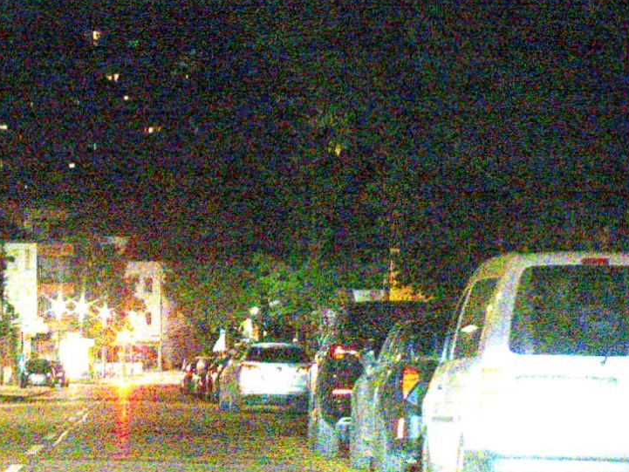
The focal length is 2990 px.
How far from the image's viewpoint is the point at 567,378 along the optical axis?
18.9 metres

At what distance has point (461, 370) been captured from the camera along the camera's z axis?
21560 mm

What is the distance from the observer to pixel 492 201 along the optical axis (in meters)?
48.6

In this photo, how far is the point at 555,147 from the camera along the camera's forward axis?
38021 mm

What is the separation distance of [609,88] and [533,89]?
1794 mm

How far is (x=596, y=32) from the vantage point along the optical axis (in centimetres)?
3683

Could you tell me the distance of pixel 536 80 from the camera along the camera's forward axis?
121ft

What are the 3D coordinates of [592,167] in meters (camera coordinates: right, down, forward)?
(3.52, -0.87, 38.10)

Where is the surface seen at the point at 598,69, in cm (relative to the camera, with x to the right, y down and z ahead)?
(333, -194, 3543)

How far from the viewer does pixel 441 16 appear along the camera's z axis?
42.7m

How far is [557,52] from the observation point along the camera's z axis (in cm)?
3810

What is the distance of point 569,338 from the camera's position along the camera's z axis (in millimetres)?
18955

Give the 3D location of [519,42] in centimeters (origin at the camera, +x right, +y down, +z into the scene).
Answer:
(254, -239, 3735)
